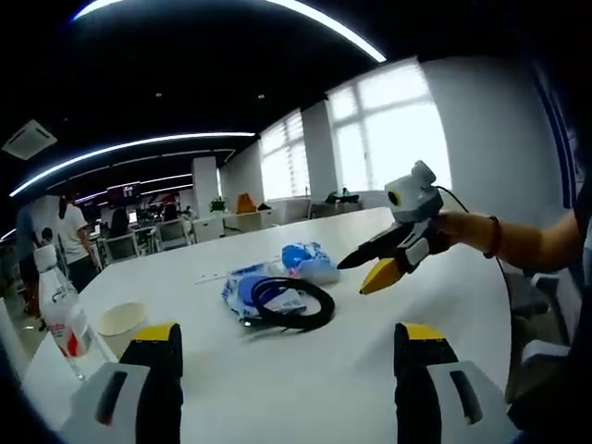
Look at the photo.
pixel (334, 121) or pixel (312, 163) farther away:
pixel (312, 163)
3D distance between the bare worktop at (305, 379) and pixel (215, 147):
5.80m
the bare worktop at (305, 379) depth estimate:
0.16m
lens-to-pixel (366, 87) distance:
2.04m
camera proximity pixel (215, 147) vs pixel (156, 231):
pixel (156, 231)
